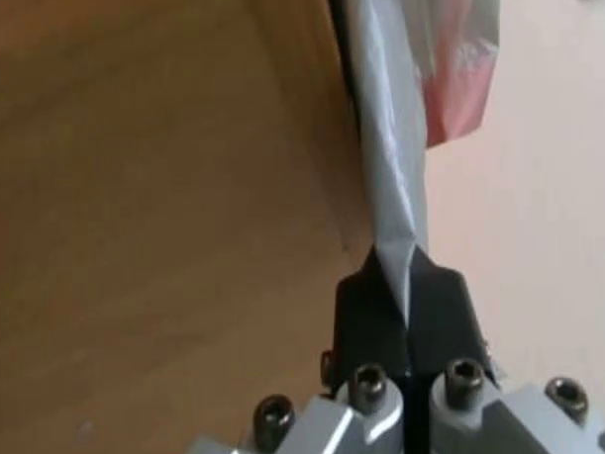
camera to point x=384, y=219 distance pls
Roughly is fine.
0.11 metres.
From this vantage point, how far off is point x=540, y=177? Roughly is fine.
0.38 metres.
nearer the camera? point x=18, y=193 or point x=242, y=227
Point x=18, y=193.
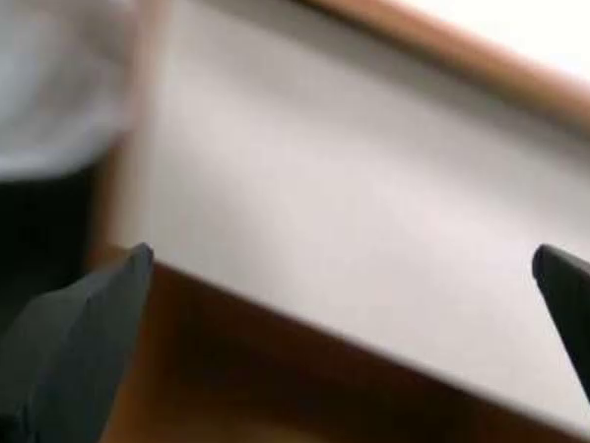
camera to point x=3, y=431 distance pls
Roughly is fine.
0.07 metres.
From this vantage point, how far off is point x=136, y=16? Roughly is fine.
0.28 metres.
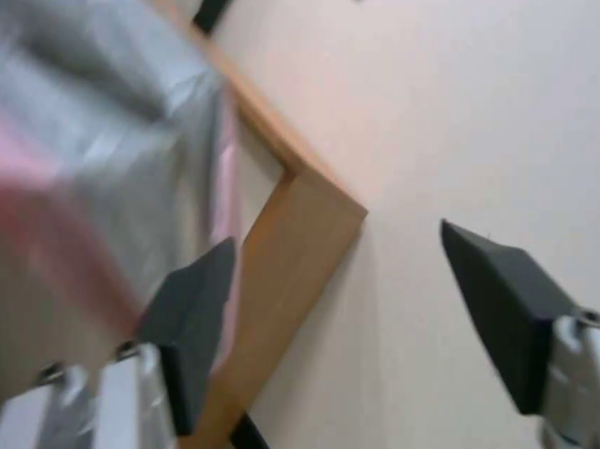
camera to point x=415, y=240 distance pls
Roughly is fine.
0.60 metres.
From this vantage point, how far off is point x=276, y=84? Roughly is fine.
0.73 metres.
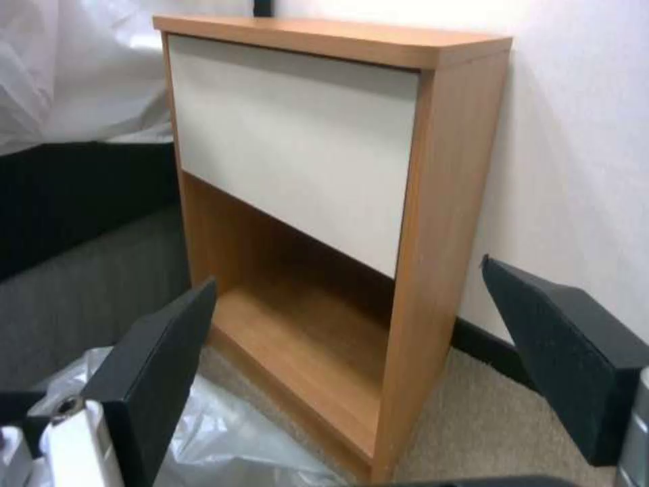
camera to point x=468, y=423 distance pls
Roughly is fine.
0.54 metres.
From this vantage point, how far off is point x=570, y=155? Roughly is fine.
0.48 metres.
